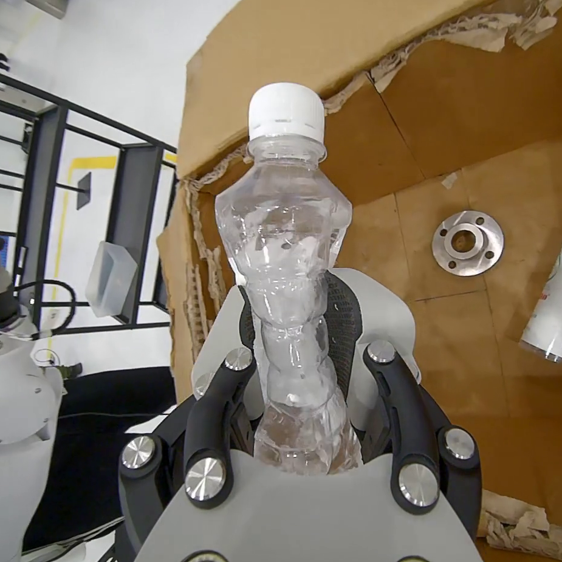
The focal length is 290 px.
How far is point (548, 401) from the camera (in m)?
0.22
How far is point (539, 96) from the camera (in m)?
0.17
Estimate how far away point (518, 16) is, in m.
0.12
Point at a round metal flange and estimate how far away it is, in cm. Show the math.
Location: (467, 245)
Endpoints: (432, 243), (503, 243)
Size in pixels = 503 - 432 = 71 px
Physical size ≈ 5.8 cm
Distance from the camera = focal length × physical size / size in pixels = 290 × 5.8 / 71 = 23.7 cm
